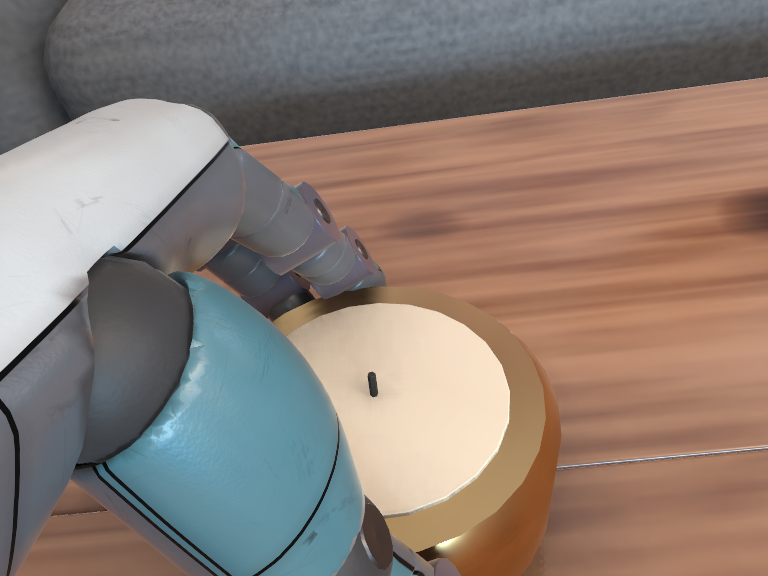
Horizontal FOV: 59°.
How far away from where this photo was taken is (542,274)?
323 millimetres

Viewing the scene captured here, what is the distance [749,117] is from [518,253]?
17.4 centimetres

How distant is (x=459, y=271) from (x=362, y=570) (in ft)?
0.738

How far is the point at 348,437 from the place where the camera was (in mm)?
191

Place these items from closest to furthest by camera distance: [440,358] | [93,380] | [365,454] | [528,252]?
[93,380], [365,454], [440,358], [528,252]

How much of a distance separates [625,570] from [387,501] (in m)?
0.099

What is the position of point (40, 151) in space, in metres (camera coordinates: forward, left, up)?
(0.103, 0.052, 0.021)

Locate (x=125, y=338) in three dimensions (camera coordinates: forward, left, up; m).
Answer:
(0.090, 0.034, -0.007)

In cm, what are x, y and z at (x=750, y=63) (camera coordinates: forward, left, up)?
(60.0, -32.4, 19.9)

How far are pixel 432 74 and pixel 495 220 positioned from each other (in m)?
0.289

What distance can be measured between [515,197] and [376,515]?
0.265 m

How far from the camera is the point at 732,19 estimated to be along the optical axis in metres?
0.572

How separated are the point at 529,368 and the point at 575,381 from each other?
0.263 feet

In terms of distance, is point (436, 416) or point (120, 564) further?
point (120, 564)

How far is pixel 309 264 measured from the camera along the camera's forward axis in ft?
0.699

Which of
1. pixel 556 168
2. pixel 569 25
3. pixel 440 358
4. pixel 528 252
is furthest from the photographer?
pixel 569 25

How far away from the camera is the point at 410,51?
587 mm

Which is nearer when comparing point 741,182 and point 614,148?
point 741,182

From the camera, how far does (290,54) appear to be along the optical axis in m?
0.591

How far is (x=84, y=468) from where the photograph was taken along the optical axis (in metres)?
0.096

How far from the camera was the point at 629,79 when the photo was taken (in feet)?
1.994

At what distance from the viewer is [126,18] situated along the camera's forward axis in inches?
23.64
